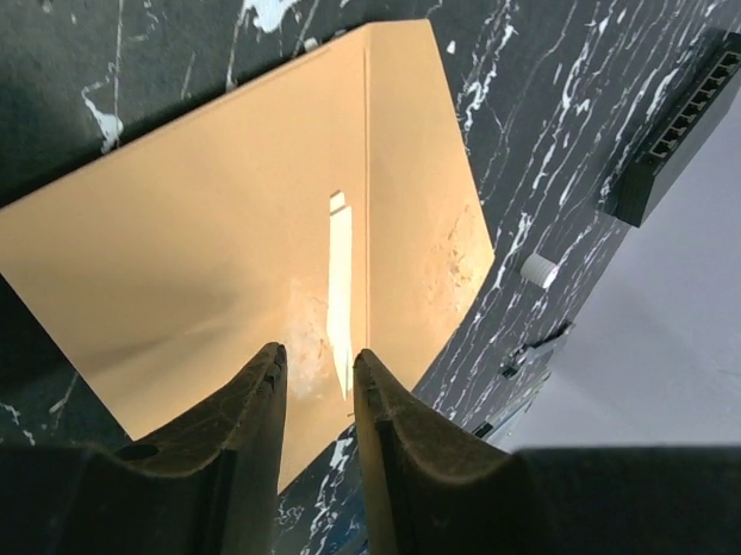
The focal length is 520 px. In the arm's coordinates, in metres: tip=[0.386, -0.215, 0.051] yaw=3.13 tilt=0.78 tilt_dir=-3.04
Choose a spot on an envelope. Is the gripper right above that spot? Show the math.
Envelope: pixel (280, 223)
Spot straight below the gripper: (250, 296)
Gap right in the image ≈ 0.015 m
Gap up in the image ≈ 0.020 m
Image right, in the arm's axes = (cos(yaw), sin(yaw)) = (cos(3.13), sin(3.13)) = (-1.000, 0.012)
Image up, in the arm's axes = (-sin(yaw), cos(yaw)) = (-0.012, -1.000)
Move = gap right · image right + gap up · image up = 0.015 · (-1.000, 0.012) + 0.020 · (-0.012, -1.000) = (-0.015, -0.020) m
New position = tip + move = (0.386, -0.215) + (-0.015, -0.020) = (0.371, -0.235) m
Distance to move = √((-0.015)² + (-0.020)²) = 0.025 m
Lined up (within 0.02 m)? 0.025 ≥ 0.02, so no
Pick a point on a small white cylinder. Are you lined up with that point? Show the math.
Small white cylinder: pixel (540, 270)
Spot straight below the gripper: (250, 296)
Gap right in the image ≈ 0.244 m
Gap up in the image ≈ -0.142 m (measured parallel to the ground, though from here the point appears above the landing spot)
Image right, in the arm's axes = (cos(yaw), sin(yaw)) = (cos(3.13), sin(3.13)) = (-1.000, 0.012)
Image up, in the arm's axes = (-sin(yaw), cos(yaw)) = (-0.012, -1.000)
Move = gap right · image right + gap up · image up = 0.244 · (-1.000, 0.012) + (-0.142) · (-0.012, -1.000) = (-0.242, 0.145) m
New position = tip + move = (0.386, -0.215) + (-0.242, 0.145) = (0.144, -0.070) m
Distance to move = √((-0.242)² + 0.145²) = 0.282 m
Lined up (within 0.02 m)? 0.282 ≥ 0.02, so no
